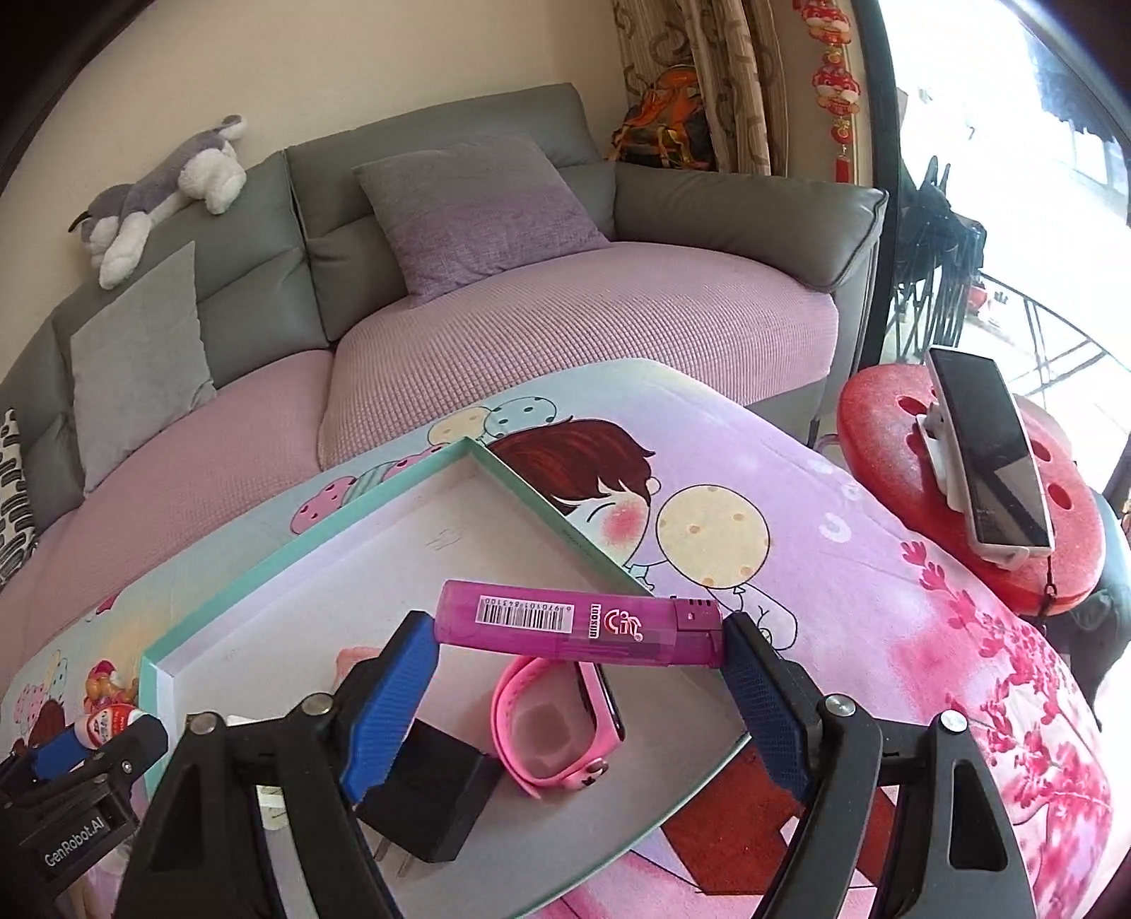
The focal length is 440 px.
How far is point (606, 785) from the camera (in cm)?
14.1
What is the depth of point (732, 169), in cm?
84.0
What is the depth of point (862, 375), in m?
0.333
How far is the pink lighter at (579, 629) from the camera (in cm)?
11.8
